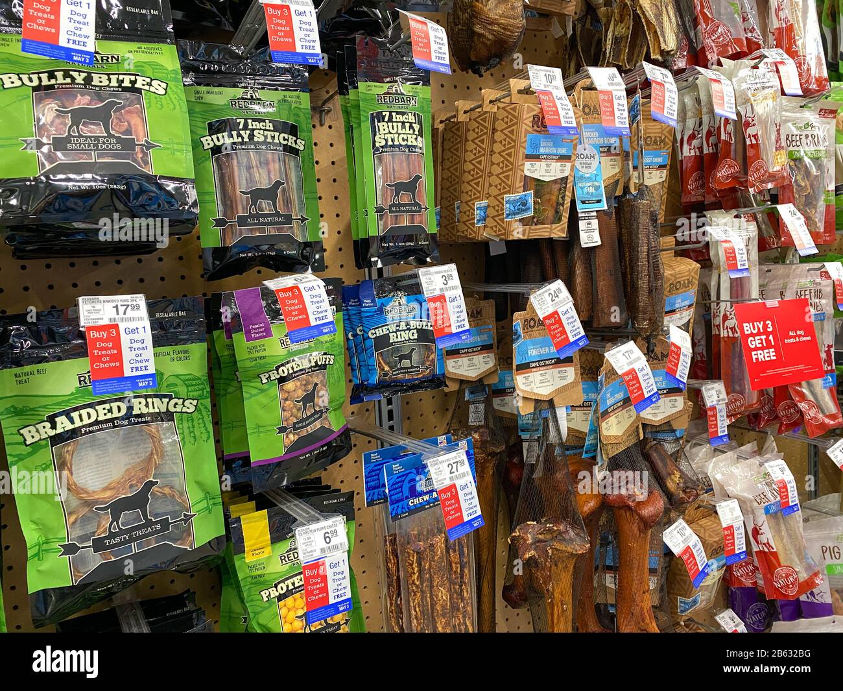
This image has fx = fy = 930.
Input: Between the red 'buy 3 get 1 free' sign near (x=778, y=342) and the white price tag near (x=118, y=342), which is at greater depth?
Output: the red 'buy 3 get 1 free' sign
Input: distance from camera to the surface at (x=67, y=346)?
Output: around 93.3 cm
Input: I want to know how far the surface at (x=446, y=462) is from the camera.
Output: around 111.8 cm
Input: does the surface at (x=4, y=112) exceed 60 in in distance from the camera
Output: no
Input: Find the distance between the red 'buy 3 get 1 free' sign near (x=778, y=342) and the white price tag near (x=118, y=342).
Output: around 100.8 cm
